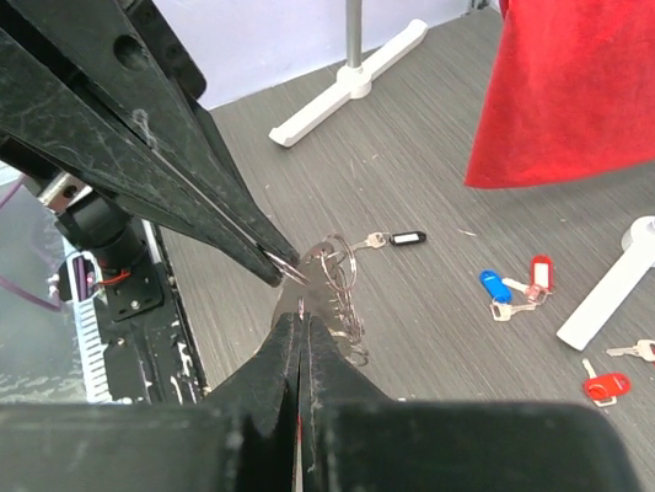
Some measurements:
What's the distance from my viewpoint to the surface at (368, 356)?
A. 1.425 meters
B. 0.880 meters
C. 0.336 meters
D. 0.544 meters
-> D
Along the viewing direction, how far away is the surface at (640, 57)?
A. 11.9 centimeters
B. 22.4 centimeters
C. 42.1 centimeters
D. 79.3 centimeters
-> C
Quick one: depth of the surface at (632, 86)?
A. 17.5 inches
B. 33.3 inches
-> A
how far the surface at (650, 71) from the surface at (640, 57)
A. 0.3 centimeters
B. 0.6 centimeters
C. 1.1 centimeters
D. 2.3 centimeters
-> D
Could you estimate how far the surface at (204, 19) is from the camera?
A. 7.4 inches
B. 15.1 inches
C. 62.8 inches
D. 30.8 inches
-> D
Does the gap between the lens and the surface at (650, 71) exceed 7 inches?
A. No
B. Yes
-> B
